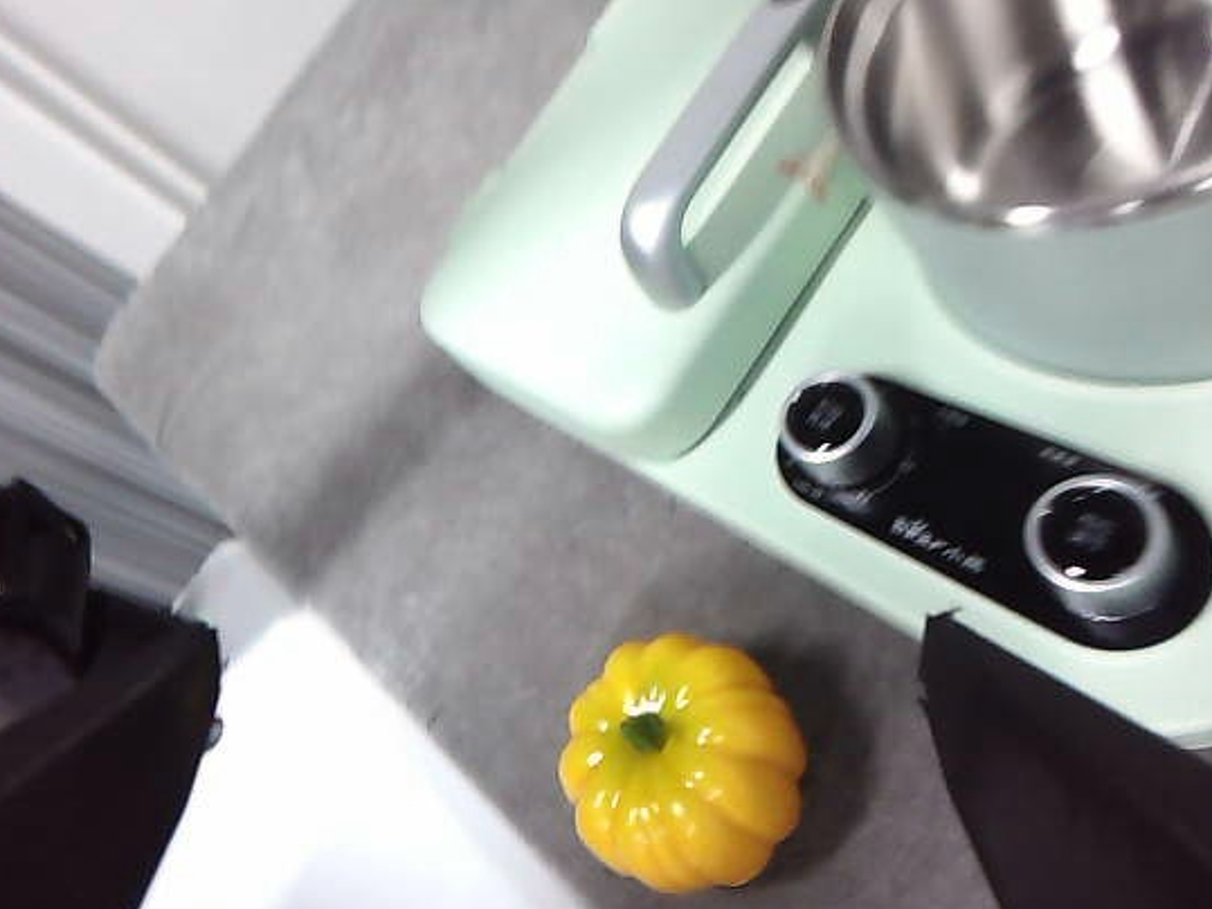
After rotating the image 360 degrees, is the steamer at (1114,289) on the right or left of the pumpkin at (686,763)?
Right
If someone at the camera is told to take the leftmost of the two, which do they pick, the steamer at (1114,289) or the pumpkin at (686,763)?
The pumpkin
